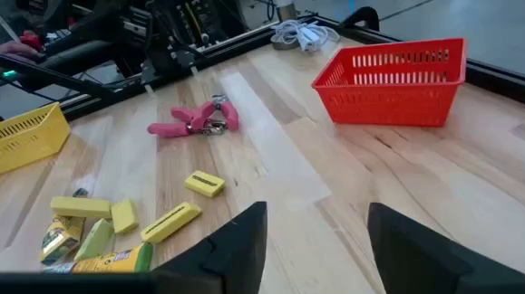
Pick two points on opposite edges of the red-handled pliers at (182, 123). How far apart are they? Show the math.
True size ≈ 14.0 cm
Opposite edges: (149, 133), (235, 110)
Size in the image = √((235 - 149)² + (133 - 110)²) = 89 px
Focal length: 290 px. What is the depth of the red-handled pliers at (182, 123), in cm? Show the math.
Distance = focal length · true size / size in the image = 290 · 14.0 / 89 = 45.6 cm
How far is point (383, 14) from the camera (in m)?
3.28
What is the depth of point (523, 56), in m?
1.98
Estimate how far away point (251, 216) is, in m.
0.09
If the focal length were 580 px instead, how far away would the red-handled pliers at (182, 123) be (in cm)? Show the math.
Distance = focal length · true size / size in the image = 580 · 14.0 / 89 = 91.2 cm
